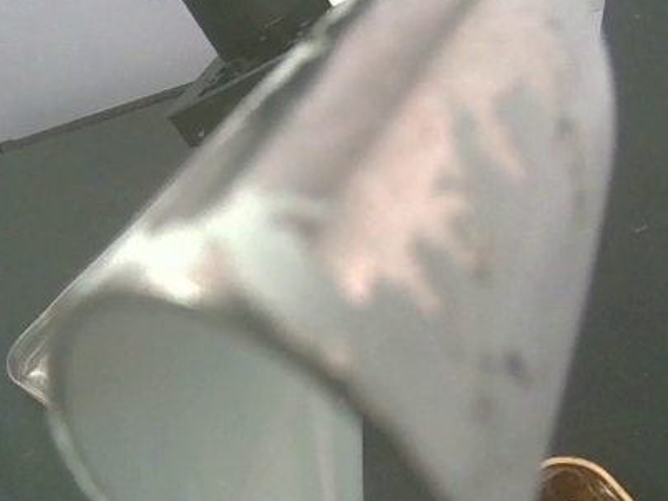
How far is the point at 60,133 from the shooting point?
1.735ft

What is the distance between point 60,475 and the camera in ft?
1.15

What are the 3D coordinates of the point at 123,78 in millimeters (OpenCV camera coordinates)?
(-171, -139, 591)

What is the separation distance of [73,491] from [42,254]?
164mm

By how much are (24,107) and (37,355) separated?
26.5 centimetres

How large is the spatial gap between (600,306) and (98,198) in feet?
1.05

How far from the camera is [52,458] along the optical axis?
35.7cm

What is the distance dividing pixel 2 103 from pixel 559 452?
19.00 inches

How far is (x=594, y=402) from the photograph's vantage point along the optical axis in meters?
0.35

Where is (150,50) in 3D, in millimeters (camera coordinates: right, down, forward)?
(-147, -159, 582)

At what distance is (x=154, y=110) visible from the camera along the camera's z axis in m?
0.53

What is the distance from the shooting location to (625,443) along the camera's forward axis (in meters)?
0.33

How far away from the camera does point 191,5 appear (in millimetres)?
215

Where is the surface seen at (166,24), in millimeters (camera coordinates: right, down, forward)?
(-130, -176, 568)

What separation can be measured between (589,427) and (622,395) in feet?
0.08

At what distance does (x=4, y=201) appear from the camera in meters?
0.48

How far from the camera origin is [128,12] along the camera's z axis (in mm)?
555
